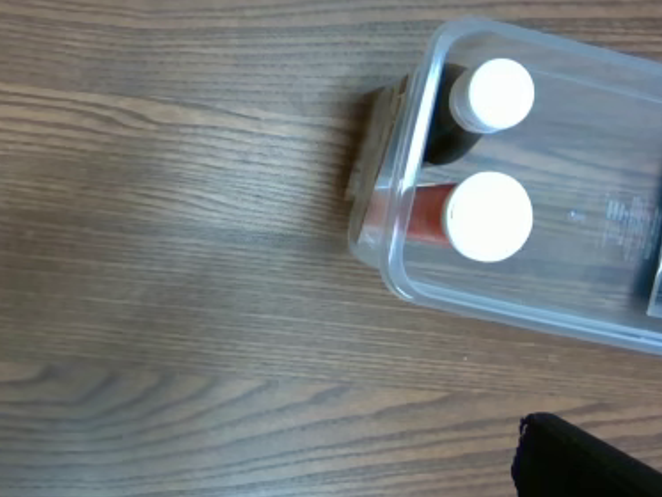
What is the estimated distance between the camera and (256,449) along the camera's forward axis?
0.356 m

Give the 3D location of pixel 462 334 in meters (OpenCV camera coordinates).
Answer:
(0.082, 0.055, 0.389)

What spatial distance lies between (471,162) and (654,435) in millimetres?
230

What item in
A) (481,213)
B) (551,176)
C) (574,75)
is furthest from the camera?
(551,176)

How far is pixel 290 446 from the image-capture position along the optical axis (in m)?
0.362

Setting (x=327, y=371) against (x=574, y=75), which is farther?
(x=327, y=371)

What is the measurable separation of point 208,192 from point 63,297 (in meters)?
0.105

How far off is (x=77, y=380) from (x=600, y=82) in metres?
0.327

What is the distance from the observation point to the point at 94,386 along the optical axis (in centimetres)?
32.6

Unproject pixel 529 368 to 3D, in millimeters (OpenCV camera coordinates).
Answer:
(127, 78, 404)

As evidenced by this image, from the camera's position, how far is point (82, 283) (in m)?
0.320

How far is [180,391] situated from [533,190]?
0.843ft

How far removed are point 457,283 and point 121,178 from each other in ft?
0.719

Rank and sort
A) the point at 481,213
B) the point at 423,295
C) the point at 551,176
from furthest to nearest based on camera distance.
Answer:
the point at 551,176 → the point at 423,295 → the point at 481,213

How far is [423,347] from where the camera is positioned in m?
0.382

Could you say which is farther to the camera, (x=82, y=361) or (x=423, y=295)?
(x=82, y=361)

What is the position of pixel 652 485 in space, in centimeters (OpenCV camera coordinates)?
(3.8, 2.8, 7.6)

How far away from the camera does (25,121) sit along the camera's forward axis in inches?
11.95

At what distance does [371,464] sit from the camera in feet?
1.241

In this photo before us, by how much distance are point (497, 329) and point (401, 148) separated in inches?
7.00

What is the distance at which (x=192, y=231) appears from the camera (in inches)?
13.20

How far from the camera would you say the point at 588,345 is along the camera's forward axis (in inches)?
16.33

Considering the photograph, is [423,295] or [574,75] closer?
[423,295]
